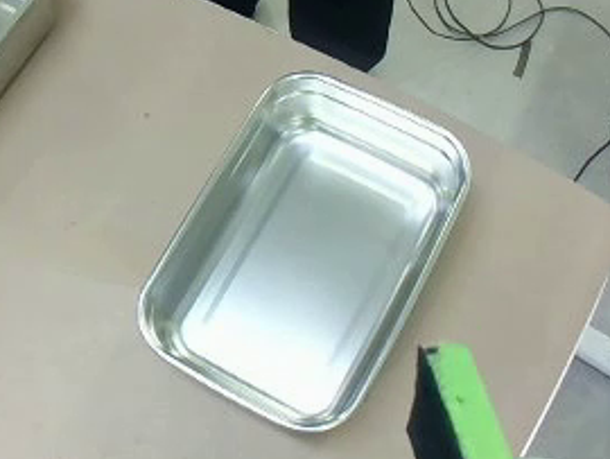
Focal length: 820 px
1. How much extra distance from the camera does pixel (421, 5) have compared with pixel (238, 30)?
106.3 centimeters
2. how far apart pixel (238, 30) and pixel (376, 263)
18.2 centimeters
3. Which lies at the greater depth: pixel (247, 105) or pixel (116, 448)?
Pixel (247, 105)
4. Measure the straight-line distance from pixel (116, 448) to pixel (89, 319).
7.8 centimeters
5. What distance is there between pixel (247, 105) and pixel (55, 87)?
13.0 centimeters
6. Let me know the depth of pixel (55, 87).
51.9 centimeters
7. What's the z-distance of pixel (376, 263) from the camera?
48.2 centimeters
